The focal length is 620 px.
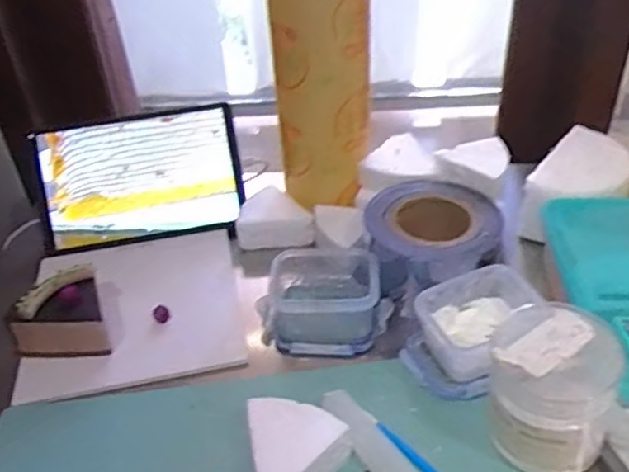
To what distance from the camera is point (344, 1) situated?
1.920 ft

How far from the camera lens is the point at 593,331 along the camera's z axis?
448 mm

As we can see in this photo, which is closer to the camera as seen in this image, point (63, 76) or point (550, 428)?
point (550, 428)

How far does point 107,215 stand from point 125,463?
1.010 ft

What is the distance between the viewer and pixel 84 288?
59.4 centimetres

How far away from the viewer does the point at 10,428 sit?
1.783 ft

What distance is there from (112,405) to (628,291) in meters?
0.470

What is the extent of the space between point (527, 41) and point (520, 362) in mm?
601

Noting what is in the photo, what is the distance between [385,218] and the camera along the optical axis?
0.627 m

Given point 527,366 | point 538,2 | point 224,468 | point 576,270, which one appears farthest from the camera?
point 538,2

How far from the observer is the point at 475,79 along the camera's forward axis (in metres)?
2.335

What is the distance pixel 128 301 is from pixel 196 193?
156 millimetres

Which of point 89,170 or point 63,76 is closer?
point 89,170

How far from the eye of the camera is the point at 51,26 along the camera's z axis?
0.990 metres

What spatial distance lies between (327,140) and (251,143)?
5.405 feet

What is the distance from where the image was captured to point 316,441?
46.7 cm

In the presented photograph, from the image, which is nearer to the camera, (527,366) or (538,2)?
(527,366)

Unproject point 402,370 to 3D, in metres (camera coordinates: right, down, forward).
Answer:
(0.081, 0.123, 0.571)

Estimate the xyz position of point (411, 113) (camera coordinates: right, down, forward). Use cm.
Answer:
(38.5, -48.7, 247.0)

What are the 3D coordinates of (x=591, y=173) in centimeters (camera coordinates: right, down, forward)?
(29.0, -6.5, 65.3)

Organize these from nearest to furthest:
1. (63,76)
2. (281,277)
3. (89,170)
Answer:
(281,277) → (89,170) → (63,76)

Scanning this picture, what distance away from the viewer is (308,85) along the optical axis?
633mm

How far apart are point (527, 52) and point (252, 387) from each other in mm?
632
